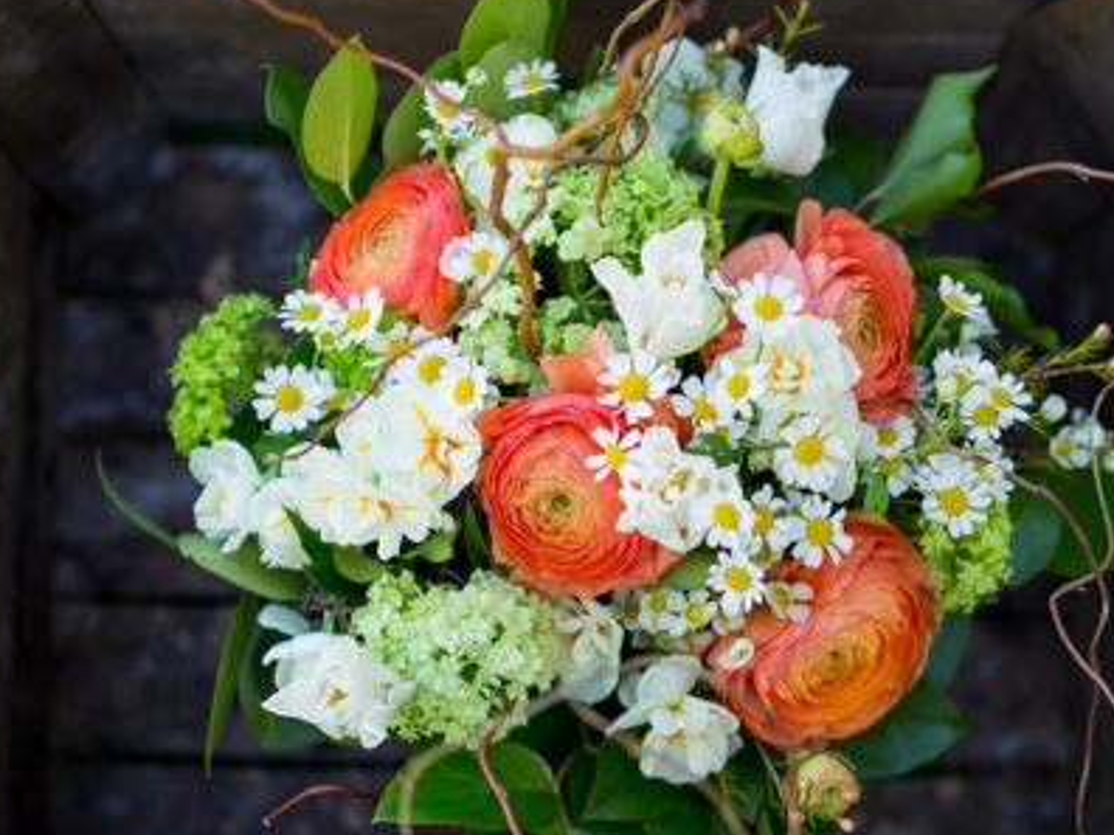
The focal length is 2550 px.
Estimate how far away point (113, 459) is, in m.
1.091
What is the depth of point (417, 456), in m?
0.781
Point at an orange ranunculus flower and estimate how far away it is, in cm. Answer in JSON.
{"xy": [836, 645], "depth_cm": 79.5}
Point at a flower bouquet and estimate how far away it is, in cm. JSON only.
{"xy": [628, 470], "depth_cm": 76.5}
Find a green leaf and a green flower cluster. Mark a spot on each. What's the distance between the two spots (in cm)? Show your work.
Green leaf: at (474, 794), depth ≈ 84.2 cm
Green flower cluster: at (459, 650), depth ≈ 78.5 cm
Gap across the image ≈ 5.1 cm
Depth gap = 84.2 − 78.5 = 5.7 cm
Straight-line distance = √(gap across the image² + depth gap²) = √(5.1² + 5.7²) = 7.6 cm
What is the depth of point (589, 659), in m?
0.812
